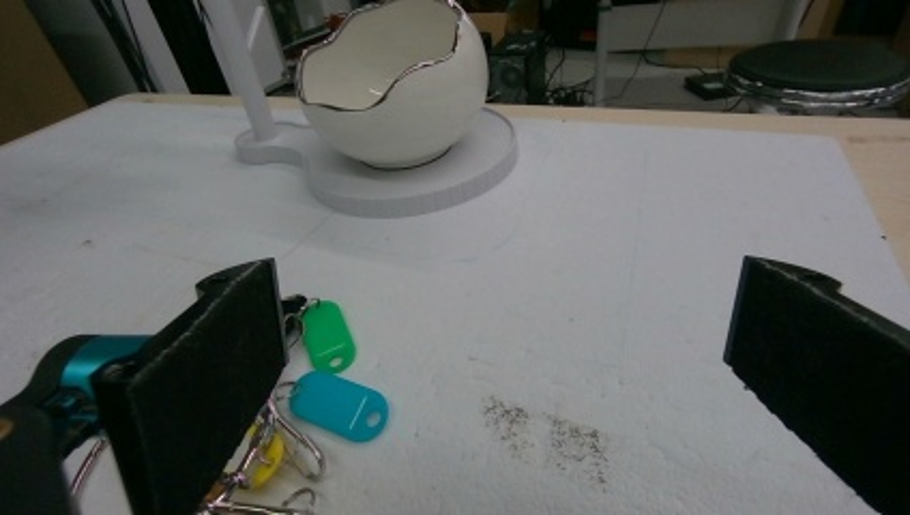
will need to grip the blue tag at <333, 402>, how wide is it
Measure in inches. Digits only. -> 0.8
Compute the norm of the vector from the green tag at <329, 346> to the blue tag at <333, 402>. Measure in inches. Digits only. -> 1.3
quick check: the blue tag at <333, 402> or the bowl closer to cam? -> blue tag
